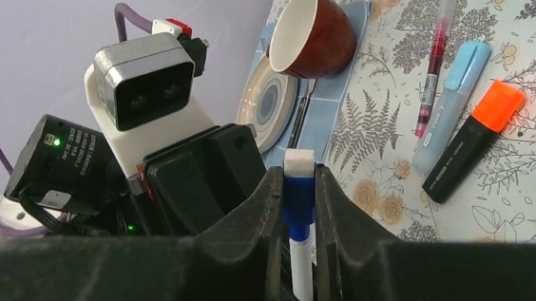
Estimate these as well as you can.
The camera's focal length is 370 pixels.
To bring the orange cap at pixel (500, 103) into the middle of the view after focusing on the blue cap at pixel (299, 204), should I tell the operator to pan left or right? right
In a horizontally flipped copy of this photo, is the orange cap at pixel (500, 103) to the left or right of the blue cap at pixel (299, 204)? left
